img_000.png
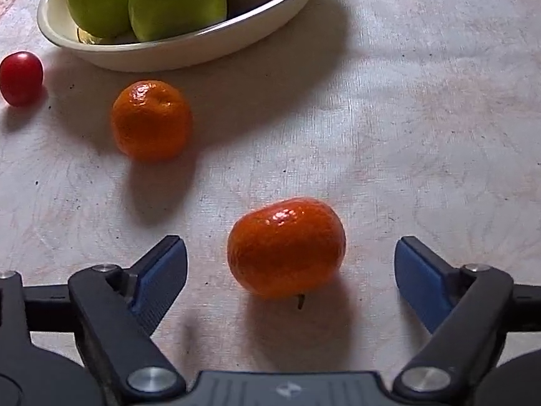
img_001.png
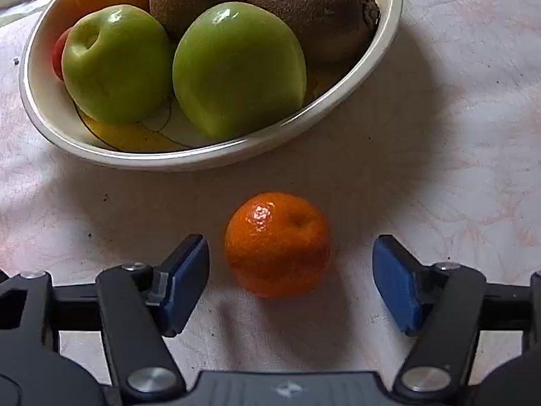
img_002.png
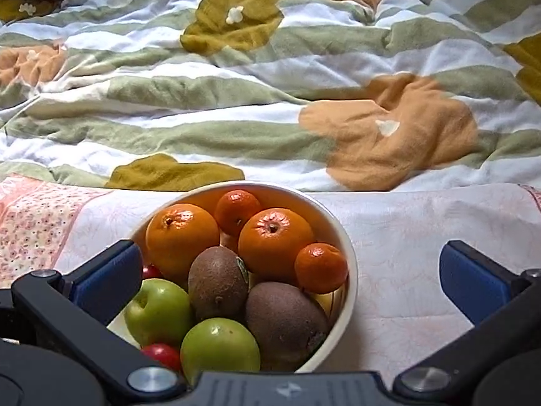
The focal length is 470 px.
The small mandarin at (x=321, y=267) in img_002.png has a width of 1.5 inches.
